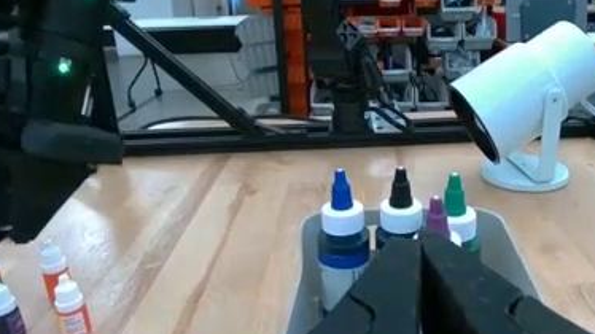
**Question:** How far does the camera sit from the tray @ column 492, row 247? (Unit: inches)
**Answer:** 12.9 inches.

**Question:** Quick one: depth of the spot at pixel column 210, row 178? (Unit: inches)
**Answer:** 26.9 inches.

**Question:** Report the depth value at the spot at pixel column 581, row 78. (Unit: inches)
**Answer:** 20.4 inches.

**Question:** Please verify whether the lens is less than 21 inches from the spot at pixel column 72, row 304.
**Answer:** Yep.

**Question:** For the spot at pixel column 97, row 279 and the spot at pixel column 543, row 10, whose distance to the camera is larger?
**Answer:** The spot at pixel column 543, row 10.

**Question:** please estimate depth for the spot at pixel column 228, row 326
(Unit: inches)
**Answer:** 15.5 inches.

